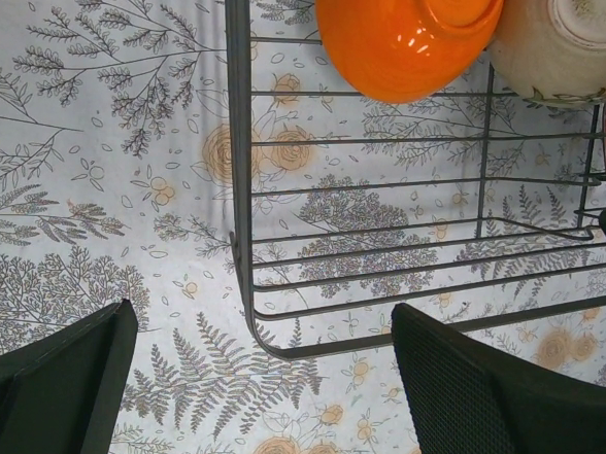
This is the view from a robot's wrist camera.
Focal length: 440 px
**Does shifting the beige bowl at pixel (578,50) leftward increase its distance from the gripper?**
No

**Given that the orange bowl at pixel (402,45) won't move, must the beige bowl at pixel (578,50) go left or right to reach it?**
left

